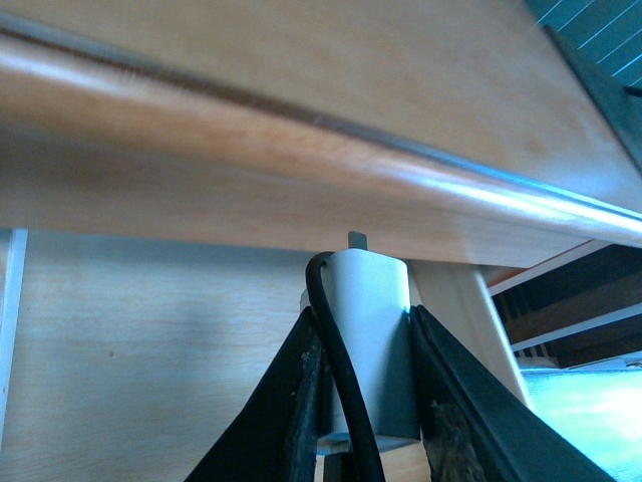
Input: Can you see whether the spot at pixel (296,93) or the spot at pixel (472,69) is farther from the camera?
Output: The spot at pixel (472,69), it's more distant.
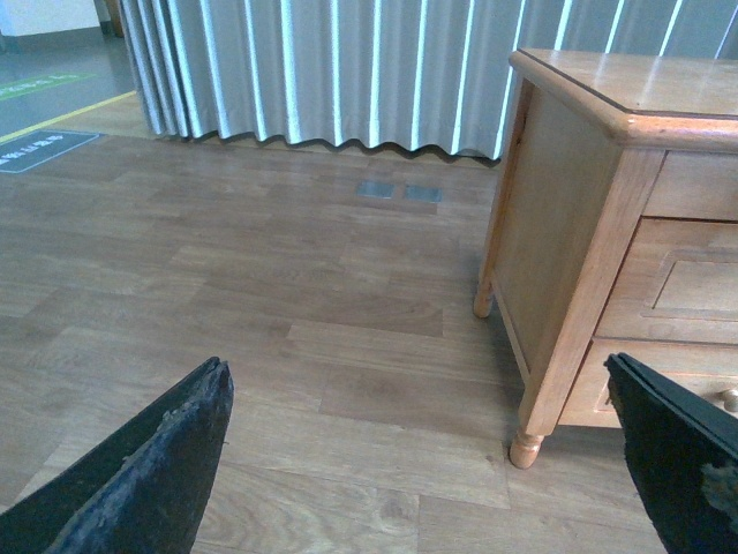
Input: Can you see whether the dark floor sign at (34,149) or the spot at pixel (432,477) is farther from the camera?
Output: The dark floor sign at (34,149), it's more distant.
